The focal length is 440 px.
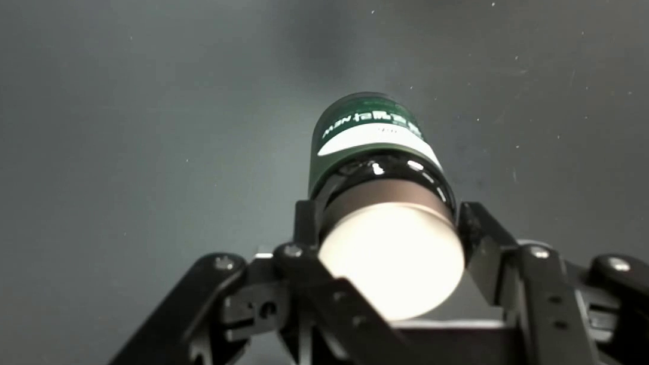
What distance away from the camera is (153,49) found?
42.4 cm

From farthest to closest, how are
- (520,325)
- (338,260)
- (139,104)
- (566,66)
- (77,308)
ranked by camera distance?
(77,308)
(566,66)
(139,104)
(338,260)
(520,325)

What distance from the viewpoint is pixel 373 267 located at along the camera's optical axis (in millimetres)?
161

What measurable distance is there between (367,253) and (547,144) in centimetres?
40.7

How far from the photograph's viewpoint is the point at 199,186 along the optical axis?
0.47 metres

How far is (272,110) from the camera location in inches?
17.76

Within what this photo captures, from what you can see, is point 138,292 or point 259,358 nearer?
point 138,292

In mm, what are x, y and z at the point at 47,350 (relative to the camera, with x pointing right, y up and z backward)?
(-327, -199, -510)

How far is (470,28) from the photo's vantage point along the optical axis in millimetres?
445

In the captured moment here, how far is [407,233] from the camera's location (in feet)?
0.51

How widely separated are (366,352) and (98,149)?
0.45m

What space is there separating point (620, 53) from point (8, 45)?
2.016 feet

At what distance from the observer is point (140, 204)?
1.533ft

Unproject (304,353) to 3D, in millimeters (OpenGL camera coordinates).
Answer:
(-5, -41, -105)

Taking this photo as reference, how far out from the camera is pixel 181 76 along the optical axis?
17.06 inches

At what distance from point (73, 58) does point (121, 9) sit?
0.07 metres

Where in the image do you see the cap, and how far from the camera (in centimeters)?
(392, 254), 15.8 centimeters

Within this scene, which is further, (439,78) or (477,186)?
(477,186)
